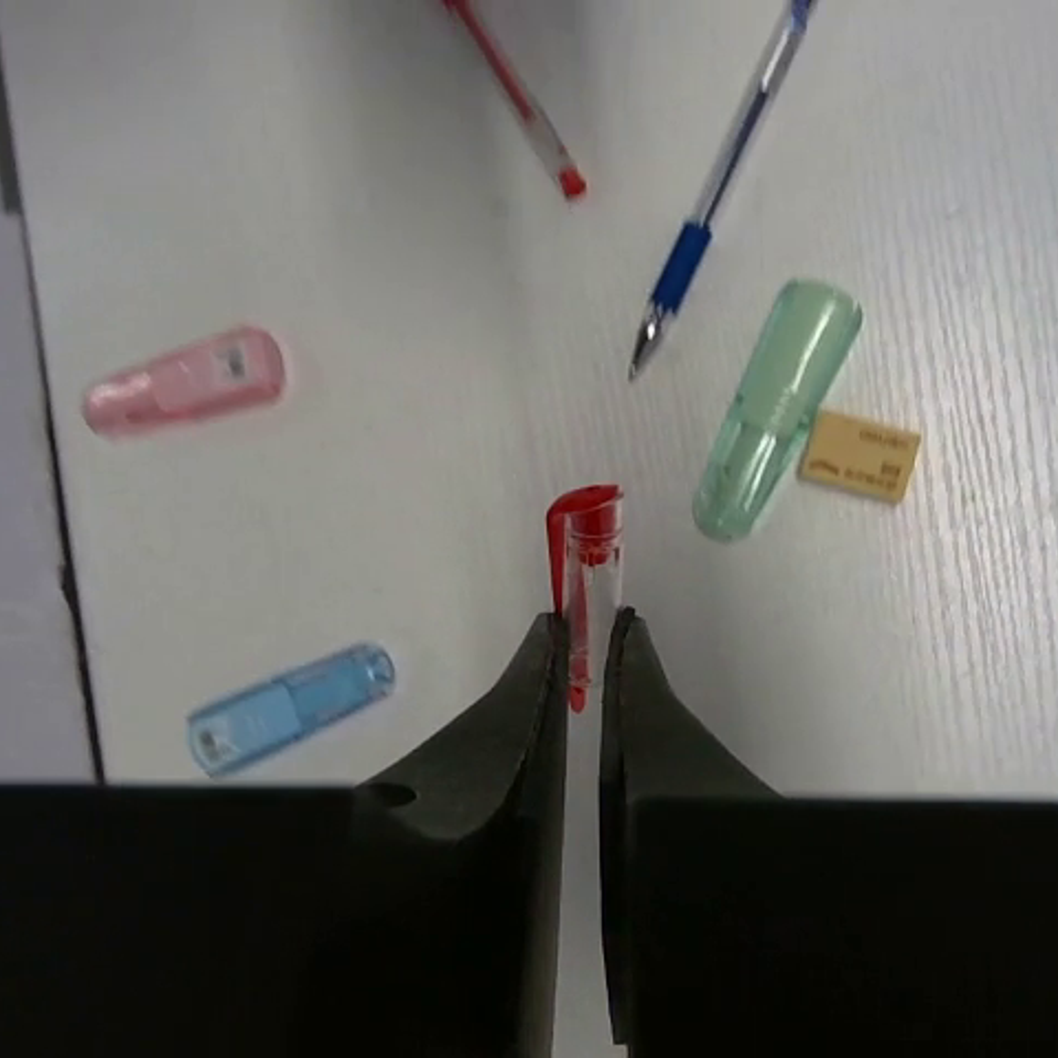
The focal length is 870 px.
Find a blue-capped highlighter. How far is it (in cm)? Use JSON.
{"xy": [283, 710], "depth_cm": 31.3}
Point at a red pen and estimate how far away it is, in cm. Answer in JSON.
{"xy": [536, 122], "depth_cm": 29.5}
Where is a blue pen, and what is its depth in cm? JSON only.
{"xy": [679, 270], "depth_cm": 28.2}
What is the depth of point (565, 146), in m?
0.297
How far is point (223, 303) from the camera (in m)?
0.329
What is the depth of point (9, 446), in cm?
35.0
